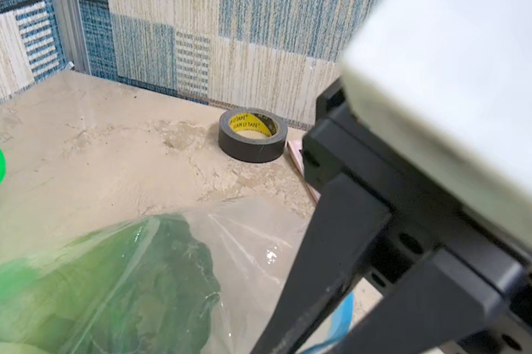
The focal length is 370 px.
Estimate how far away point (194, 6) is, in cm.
60.5
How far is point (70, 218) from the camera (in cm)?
42.5
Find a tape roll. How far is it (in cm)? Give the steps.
Pixel: (256, 150)
Edges: (218, 133), (286, 138)
Apparent size = sqrt((286 - 218)^2 + (138 - 133)^2) = 68 px
Actual size ≈ 10.1 cm
Depth = focal length * actual size / apparent size = 370 * 10.1 / 68 = 55.0 cm
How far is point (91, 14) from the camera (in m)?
0.674
